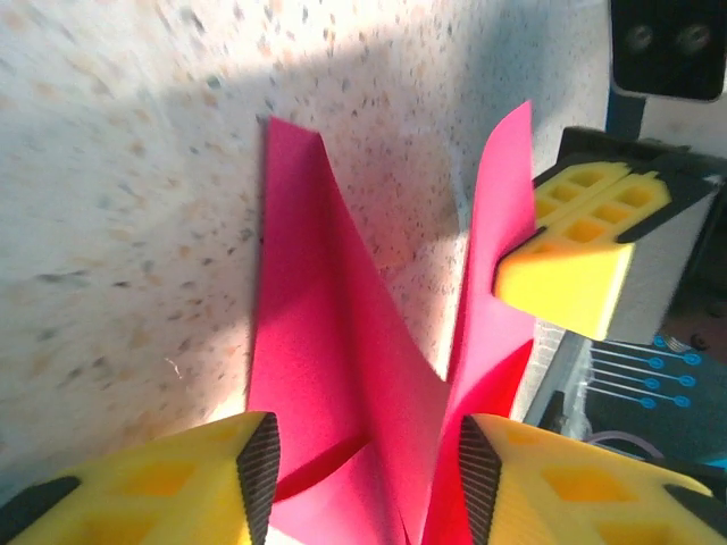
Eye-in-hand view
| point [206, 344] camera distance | 9.5 cm. |
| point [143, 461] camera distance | 6.9 cm. |
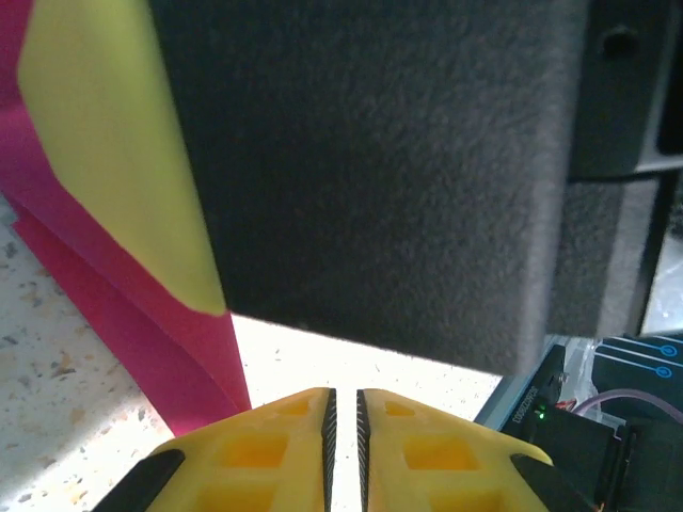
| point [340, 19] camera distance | 2.8 cm. |
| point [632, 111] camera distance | 3.3 cm. |
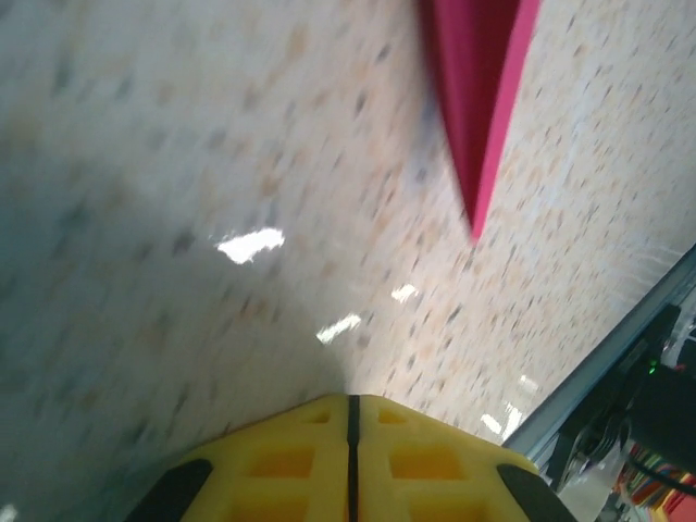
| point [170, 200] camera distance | 5.3 cm. |
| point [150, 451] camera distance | 6.5 cm. |
